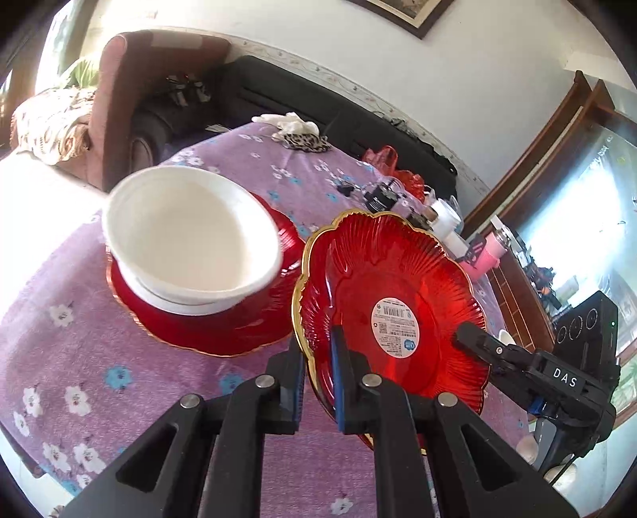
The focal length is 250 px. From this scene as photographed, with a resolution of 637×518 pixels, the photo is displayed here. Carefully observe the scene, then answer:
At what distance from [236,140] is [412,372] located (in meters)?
0.502

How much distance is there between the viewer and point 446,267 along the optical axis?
0.188 m

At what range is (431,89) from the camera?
4.120ft

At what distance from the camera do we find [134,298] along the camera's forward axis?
0.459ft

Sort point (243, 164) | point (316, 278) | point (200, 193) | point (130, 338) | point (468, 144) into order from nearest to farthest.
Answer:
point (316, 278), point (130, 338), point (200, 193), point (243, 164), point (468, 144)

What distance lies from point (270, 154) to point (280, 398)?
0.501m

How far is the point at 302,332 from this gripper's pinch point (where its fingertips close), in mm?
28

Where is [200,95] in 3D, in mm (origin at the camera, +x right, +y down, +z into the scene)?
(-690, -1012, 1042)

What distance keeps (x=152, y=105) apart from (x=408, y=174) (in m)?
1.457

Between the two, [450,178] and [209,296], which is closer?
[209,296]

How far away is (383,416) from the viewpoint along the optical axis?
0.060m

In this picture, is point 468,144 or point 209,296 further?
point 468,144

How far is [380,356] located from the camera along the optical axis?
0.468 ft

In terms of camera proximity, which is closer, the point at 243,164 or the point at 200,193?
the point at 200,193

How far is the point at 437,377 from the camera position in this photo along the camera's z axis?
0.493 ft

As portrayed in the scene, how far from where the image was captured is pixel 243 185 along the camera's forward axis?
1.163 ft

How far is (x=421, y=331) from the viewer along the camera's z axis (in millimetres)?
167

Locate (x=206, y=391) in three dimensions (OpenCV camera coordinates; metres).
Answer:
(-0.090, 0.099, 0.164)

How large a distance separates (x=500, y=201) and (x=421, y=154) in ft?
2.455

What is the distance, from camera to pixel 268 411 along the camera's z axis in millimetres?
68

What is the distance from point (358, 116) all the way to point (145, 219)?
151.8 cm

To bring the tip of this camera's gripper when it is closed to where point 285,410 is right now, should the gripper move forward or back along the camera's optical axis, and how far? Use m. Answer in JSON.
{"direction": "back", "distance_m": 0.062}

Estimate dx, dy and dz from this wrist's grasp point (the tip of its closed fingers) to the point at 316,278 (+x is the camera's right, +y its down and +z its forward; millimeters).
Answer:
(-1, -29, -1)

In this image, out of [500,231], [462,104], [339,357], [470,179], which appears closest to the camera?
[339,357]

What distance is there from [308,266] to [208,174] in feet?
0.554

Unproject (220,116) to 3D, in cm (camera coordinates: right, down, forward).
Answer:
(-62.7, -97.2, 125.5)

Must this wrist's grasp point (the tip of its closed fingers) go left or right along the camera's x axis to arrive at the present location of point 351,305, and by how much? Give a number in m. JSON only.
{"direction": "right", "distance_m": 0.021}
